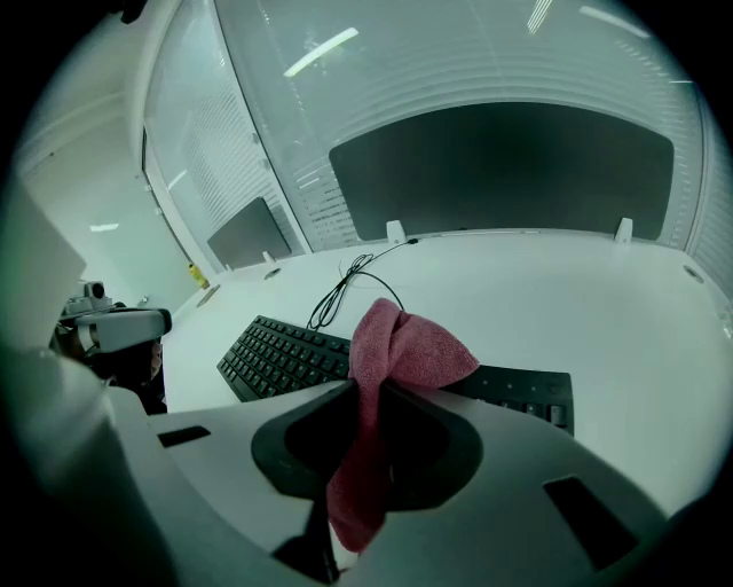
3D distance between point <269, 224> and point <273, 352> (millimeters): 514
proximity winner point <465, 145> vs point <348, 147>: point <465, 145>
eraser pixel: Eraser not visible.
pixel of the keyboard: <274, 357>
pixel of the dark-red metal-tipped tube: Not in this picture.
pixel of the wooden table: Not in this picture.
